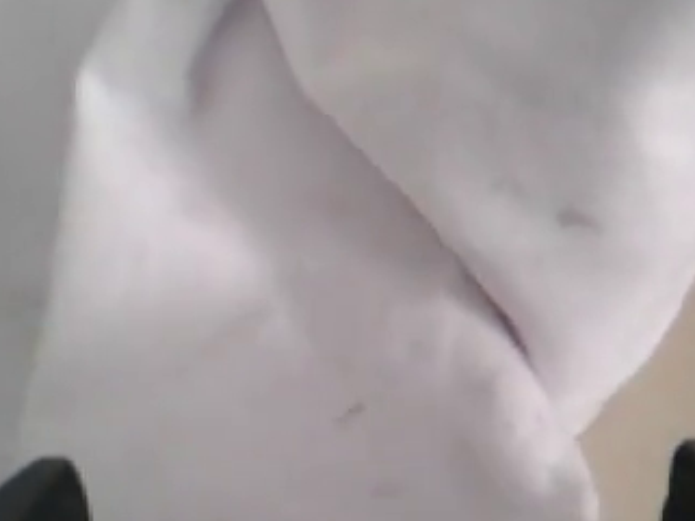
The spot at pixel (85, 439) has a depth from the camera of 18.0 cm.
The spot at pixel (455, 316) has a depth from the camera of 16.1 cm.
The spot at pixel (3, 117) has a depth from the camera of 23.5 cm.
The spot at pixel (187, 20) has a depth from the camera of 17.8 cm.
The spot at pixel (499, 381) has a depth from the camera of 15.5 cm.
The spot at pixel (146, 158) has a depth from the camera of 18.3 cm.
